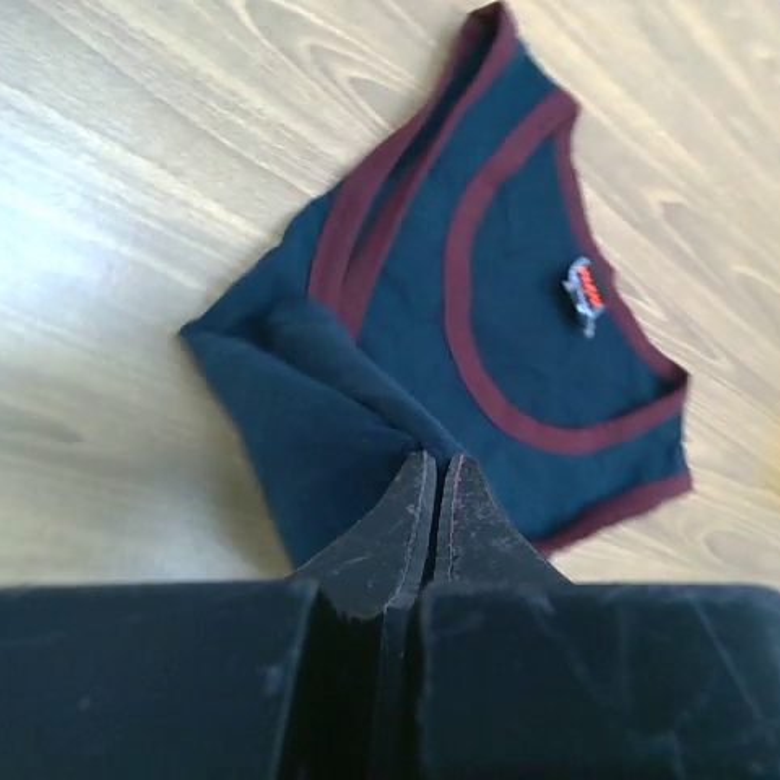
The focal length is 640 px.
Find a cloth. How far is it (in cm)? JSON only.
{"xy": [410, 320], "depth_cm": 34.8}
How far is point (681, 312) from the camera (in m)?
0.48
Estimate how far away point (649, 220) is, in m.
0.45
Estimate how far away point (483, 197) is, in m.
0.37
